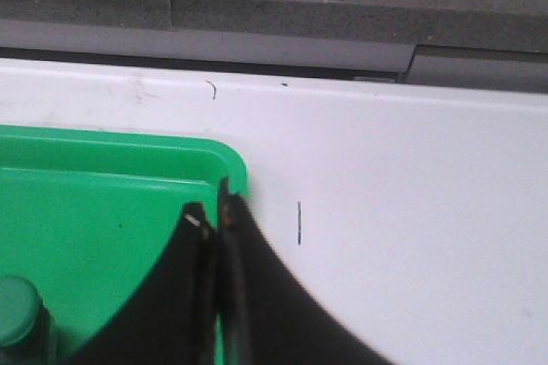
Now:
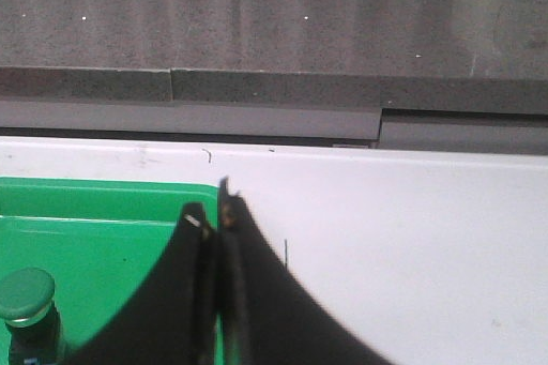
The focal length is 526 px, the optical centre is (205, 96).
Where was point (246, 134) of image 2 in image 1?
[256, 63]
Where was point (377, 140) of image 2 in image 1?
[405, 73]
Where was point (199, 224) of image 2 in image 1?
on the gripper
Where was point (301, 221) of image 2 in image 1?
[316, 180]
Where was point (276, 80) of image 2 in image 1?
[296, 9]
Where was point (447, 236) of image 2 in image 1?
[480, 203]
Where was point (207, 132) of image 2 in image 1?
[211, 59]
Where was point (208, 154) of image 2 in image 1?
[212, 88]
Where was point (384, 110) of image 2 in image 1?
[421, 45]
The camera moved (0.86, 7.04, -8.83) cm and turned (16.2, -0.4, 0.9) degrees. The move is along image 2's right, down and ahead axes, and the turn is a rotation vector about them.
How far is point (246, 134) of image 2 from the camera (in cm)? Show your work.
In image 1: (256, 63)
Lens distortion: small
Without the rotation = (256, 63) rotated by (-16.2, 0.4, -0.9) degrees = (262, 213)
Parallax in y = 213 − 134 = 79 px
Pixels from centre = 213 − 96 = 117 px
Depth = (focal length × move down − pixels from centre × move ahead) ÷ parallax = (526 × 7.04 − 117 × (-8.83)) ÷ 79 = (3703.04 − (-1033.11)) ÷ 79 = 4736.15 ÷ 79 = 60.0 cm
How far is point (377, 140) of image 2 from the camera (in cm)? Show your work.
In image 1: (405, 73)
Lens distortion: small
Without the rotation = (405, 73) rotated by (-16.2, 0.4, -0.9) degrees = (416, 221)
Parallax in y = 221 − 140 = 81 px
Pixels from centre = 221 − 96 = 125 px
Depth = (focal length × move down − pixels from centre × move ahead) ÷ parallax = (526 × 7.04 − 125 × (-8.83)) ÷ 81 = (3703.04 − (-1103.75)) ÷ 81 = 4806.79 ÷ 81 = 59.3 cm
